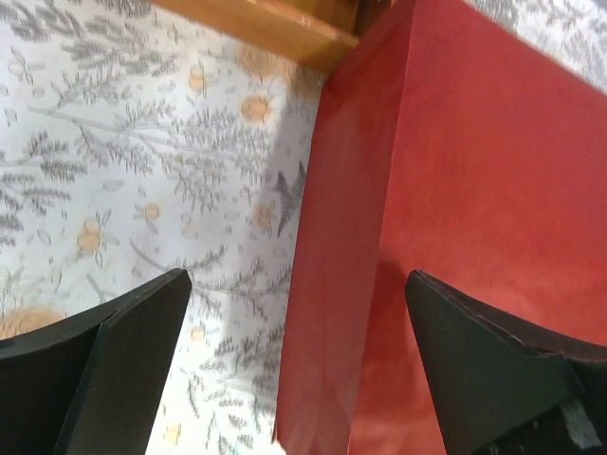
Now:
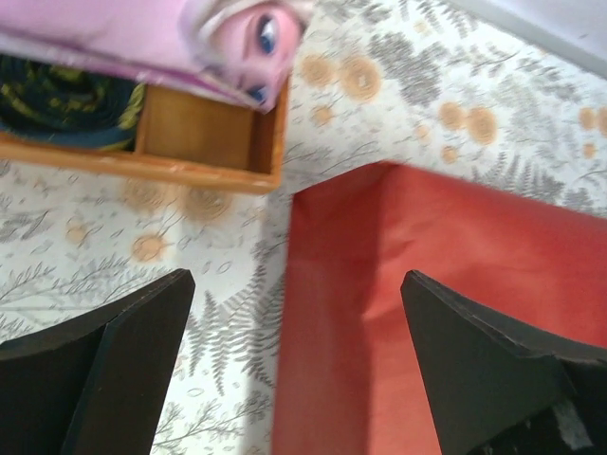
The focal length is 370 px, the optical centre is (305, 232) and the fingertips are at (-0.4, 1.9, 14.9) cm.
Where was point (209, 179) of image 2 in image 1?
[326, 43]
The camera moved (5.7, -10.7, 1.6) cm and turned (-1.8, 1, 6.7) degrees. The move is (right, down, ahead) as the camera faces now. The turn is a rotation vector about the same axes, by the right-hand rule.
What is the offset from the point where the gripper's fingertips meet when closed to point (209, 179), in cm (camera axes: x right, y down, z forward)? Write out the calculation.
Match in image 1: (326, 43)
Lens distortion: small
Without the rotation = (326, 43) rotated by (1.8, -1, -6.7) degrees = (297, 27)
Disparity in y = 27 - 179 = -152 px
Pixels from centre = 27 - 232 = -205 px
Depth = (focal length × move down - pixels from centre × move ahead) / disparity = (370 × (-10.7) - (-205) × 1.6) / (-152) = (-3959 - (-328)) / (-152) = -3631 / (-152) = 23.9 cm
Right of the camera = (x - centre x) × depth / focal length = (209 - 305) × 23.9 / 370 = -6.2 cm
Down from the camera = (y - centre y) × depth / focal length = (179 - 232) × 23.9 / 370 = -3.4 cm
From the fingertips = (right, down, depth) - fingertips = (-6.2, -3.4, 23.9) - (-0.4, 1.9, 14.9) = (-5.8, -5.3, 9.0) cm
Between the fingers? no
